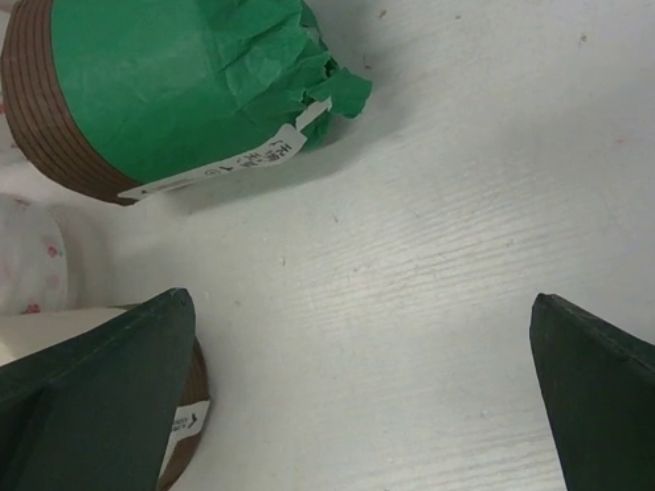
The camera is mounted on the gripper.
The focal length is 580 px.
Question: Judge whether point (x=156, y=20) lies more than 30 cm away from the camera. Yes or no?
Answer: no

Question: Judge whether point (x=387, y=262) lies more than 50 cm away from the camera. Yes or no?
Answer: no

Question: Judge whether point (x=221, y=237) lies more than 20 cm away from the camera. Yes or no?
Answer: yes

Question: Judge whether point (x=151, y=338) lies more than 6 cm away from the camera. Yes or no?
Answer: yes

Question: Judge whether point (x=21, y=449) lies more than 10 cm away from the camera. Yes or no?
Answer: no

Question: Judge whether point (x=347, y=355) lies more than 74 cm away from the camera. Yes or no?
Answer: no

